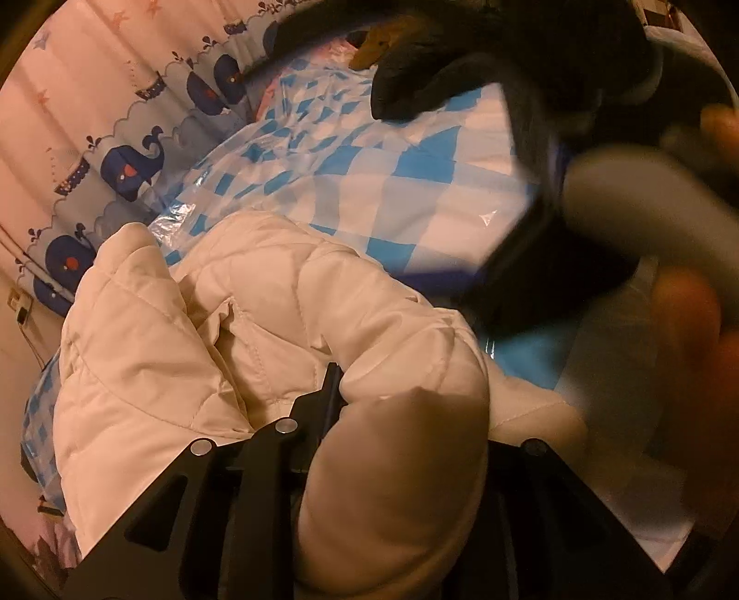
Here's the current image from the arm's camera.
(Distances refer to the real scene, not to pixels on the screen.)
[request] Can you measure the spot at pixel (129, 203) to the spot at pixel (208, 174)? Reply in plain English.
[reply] I'd say 400 mm.
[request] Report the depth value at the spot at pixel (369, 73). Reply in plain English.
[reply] Somewhere near 698 mm.
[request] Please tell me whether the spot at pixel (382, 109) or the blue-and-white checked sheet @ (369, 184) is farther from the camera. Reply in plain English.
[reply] The farther one is the spot at pixel (382, 109).
